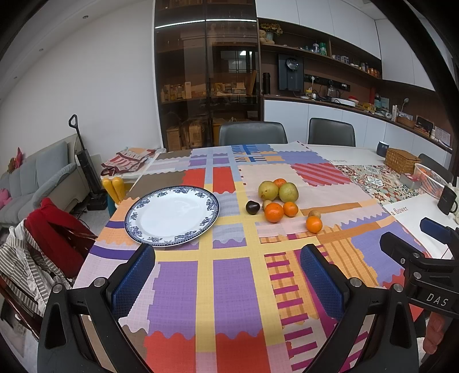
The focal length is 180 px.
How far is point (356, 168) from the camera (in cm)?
59.6
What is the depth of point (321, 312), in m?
0.181
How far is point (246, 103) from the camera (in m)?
1.381
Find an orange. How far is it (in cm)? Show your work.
Location: (273, 211)
Opposite edges: (273, 202), (273, 222)
Apparent size = 222 − 202 = 20 px
Actual size ≈ 4.0 cm
Distance = focal length × actual size / apparent size = 180 × 4.0 / 20 = 36.0 cm
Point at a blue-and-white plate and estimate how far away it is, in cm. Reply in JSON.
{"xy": [172, 215], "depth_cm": 38.0}
